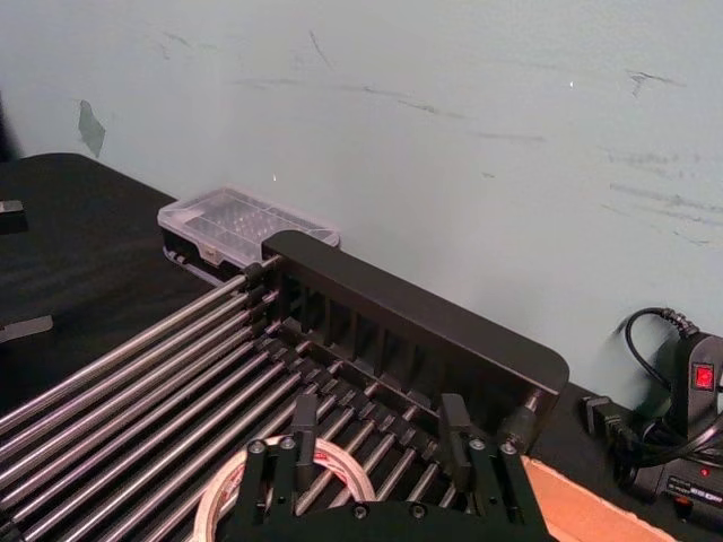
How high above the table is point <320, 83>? 176 mm
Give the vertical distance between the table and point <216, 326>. 48 mm
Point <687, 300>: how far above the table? 103 mm
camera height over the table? 258 mm
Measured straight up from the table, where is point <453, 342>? 86 mm
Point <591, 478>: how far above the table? 0 mm
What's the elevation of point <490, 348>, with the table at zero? 87 mm
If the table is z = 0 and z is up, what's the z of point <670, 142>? 190 mm
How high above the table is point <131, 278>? 0 mm
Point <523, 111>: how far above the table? 189 mm
